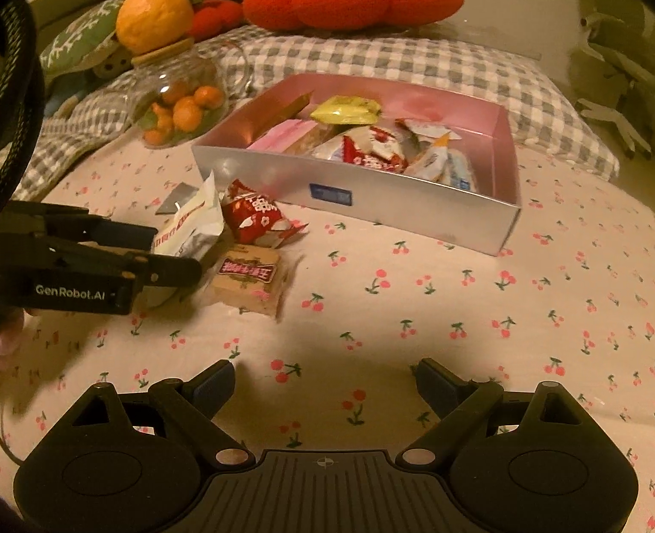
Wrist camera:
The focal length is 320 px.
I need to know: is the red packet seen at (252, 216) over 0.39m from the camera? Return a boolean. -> False
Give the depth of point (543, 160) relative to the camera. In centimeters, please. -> 29.0cm
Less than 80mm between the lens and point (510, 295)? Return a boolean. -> False
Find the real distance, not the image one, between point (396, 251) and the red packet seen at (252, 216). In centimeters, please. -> 9.5cm
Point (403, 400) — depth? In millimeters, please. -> 146mm
